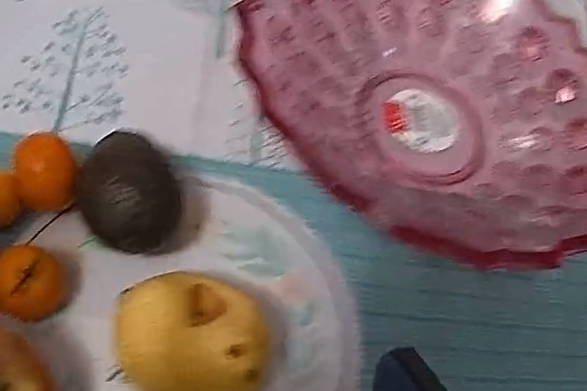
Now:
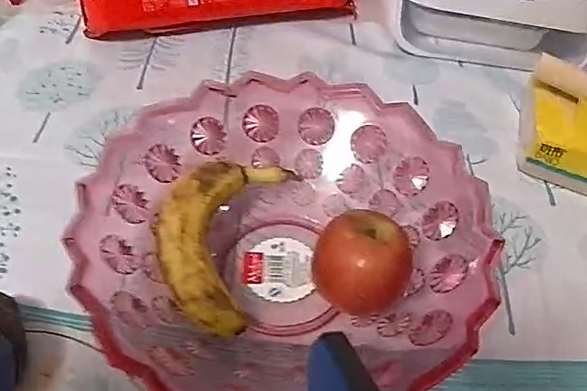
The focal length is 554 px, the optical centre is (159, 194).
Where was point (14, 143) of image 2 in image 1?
out of view
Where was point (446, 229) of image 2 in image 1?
[566, 95]
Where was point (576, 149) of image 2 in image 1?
out of view
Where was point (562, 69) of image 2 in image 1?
out of view
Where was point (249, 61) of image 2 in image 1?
out of view
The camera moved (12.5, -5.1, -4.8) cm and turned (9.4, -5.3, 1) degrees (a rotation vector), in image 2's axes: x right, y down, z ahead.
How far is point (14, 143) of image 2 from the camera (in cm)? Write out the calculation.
Same point in image 1: out of view, so can't triangulate
Depth by eye ≈ 50.2 cm
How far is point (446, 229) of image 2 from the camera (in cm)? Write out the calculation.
Same point in image 1: (566, 95)
Lens distortion: too large to triangulate
Depth by eye ≈ 33.7 cm
